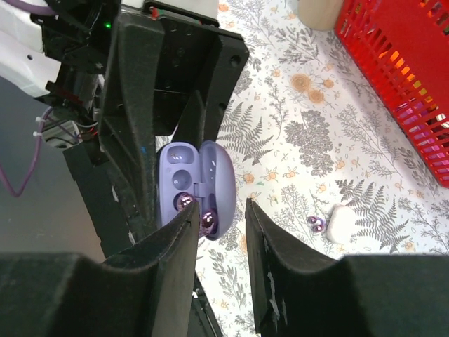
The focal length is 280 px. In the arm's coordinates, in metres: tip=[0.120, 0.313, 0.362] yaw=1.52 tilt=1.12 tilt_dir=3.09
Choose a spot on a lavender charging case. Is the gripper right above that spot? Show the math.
Lavender charging case: pixel (203, 175)
Where the gripper would land: (222, 210)
Error right in the image ≈ -0.011 m
Error up in the image ≈ 0.022 m
Image right, in the arm's axes = (cos(yaw), sin(yaw)) = (cos(1.52), sin(1.52)) = (0.051, 0.999)
Image up, in the arm's axes = (-sin(yaw), cos(yaw)) = (-0.999, 0.051)
Move = error right * image right + error up * image up = -0.011 * (0.051, 0.999) + 0.022 * (-0.999, 0.051) = (-0.023, -0.010) m
Target = tip + move = (0.120, 0.313) + (-0.023, -0.010) = (0.097, 0.303) m
Distance to move = sqrt((-0.023)^2 + (-0.010)^2) = 0.025 m
Lined up (within 0.02 m)? 0.025 >= 0.02, so no
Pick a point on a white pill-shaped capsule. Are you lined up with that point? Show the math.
White pill-shaped capsule: pixel (342, 224)
Where the gripper would land: (222, 210)
Error right in the image ≈ 0.198 m
Error up in the image ≈ 0.009 m, after correcting for the viewing angle (in raw pixels, the point is below the landing spot)
Image right, in the arm's axes = (cos(yaw), sin(yaw)) = (cos(1.52), sin(1.52)) = (0.051, 0.999)
Image up, in the arm's axes = (-sin(yaw), cos(yaw)) = (-0.999, 0.051)
Move = error right * image right + error up * image up = 0.198 * (0.051, 0.999) + 0.009 * (-0.999, 0.051) = (0.001, 0.198) m
Target = tip + move = (0.120, 0.313) + (0.001, 0.198) = (0.121, 0.511) m
Distance to move = sqrt(0.001^2 + 0.198^2) = 0.198 m
Lined up (within 0.02 m)? 0.198 >= 0.02, so no
